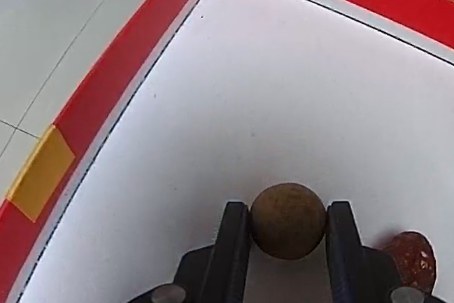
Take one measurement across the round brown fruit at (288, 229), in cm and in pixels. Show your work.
Real size ≈ 2.2 cm
Edges: (288, 182), (288, 260)
Size in pixels = 260 − 182 = 78 px
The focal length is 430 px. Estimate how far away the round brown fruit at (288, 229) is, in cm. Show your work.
Distance from the camera = focal length × real size / size in pixels = 430 × 2.2 / 78 = 12.1 cm
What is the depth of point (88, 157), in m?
0.128
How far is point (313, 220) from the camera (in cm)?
11.4
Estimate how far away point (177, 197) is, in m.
0.132
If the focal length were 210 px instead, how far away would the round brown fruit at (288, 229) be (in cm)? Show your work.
Distance from the camera = focal length × real size / size in pixels = 210 × 2.2 / 78 = 5.9 cm
